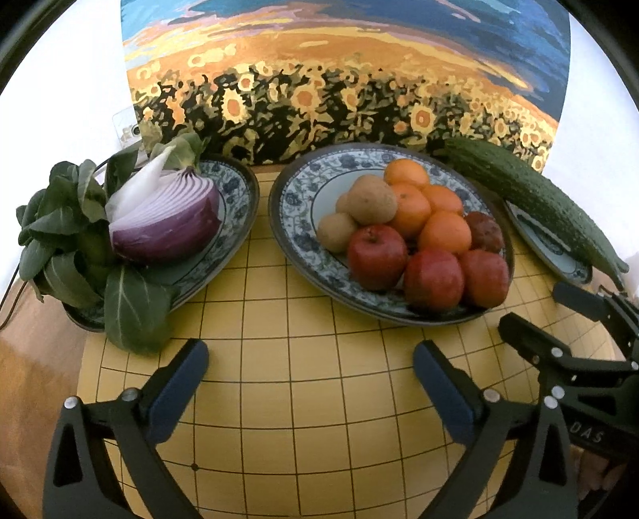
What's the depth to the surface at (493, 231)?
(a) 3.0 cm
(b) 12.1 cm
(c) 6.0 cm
b
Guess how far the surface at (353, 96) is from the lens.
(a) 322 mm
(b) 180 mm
b
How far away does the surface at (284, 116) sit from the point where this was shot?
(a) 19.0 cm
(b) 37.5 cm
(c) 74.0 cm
a
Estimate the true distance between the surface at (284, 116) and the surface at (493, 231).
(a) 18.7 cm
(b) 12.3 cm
a
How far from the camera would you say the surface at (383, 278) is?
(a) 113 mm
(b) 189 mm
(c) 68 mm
a
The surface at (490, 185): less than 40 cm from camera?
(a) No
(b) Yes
b
